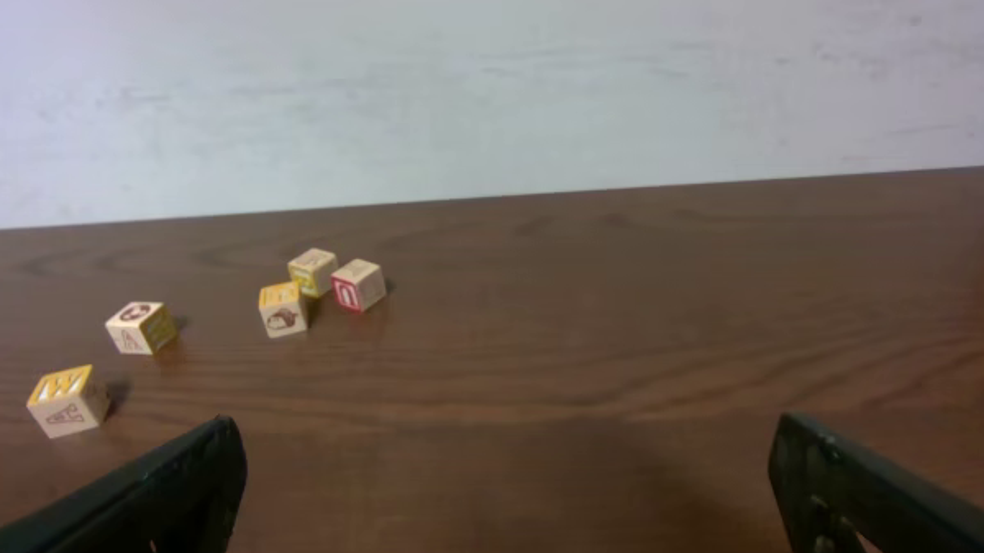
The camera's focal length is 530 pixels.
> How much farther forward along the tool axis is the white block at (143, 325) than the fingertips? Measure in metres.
Roughly 0.268 metres.
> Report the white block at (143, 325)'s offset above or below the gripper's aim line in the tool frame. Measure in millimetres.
133 millimetres down.
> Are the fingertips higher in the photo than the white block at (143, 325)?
No.
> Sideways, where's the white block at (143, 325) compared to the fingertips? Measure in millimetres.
267 millimetres to the left.
